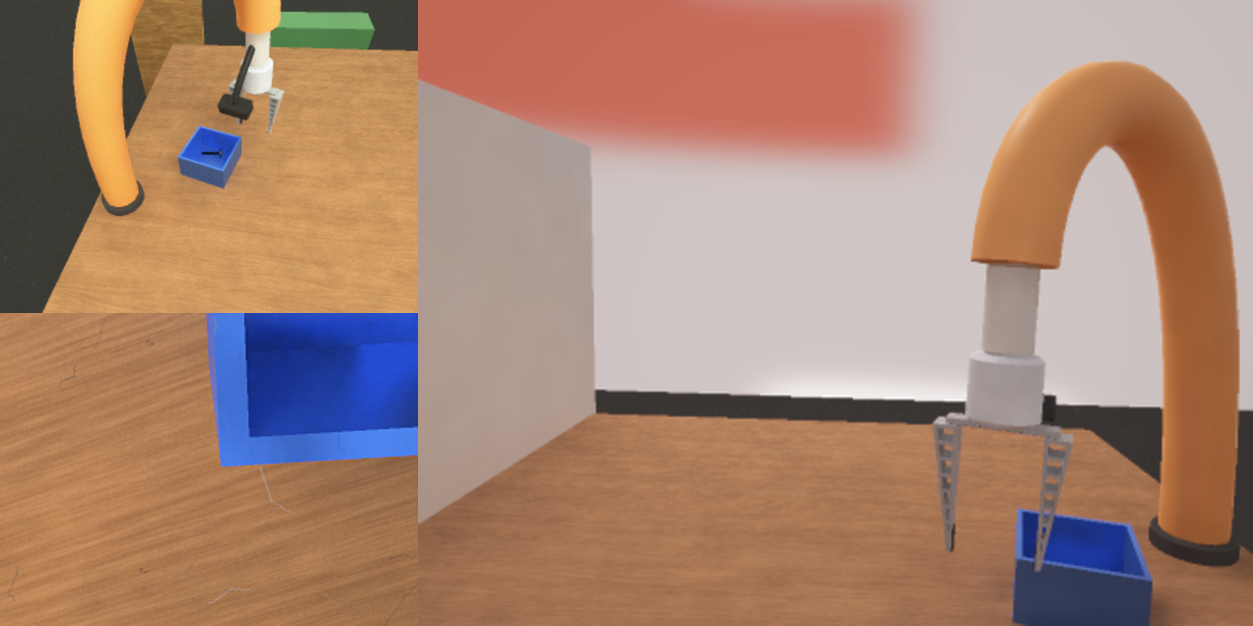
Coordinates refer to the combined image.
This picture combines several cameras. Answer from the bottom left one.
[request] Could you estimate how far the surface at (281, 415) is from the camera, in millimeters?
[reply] I'd say 129 mm.
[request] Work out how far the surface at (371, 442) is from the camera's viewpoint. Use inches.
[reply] I'd say 4.8 in.
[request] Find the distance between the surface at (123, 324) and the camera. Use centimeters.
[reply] The surface at (123, 324) sits about 17.2 cm away.
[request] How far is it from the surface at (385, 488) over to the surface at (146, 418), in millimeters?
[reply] The distance is about 63 mm.
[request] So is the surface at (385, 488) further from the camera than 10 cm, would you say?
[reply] yes
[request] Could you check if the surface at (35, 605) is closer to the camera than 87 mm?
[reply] no
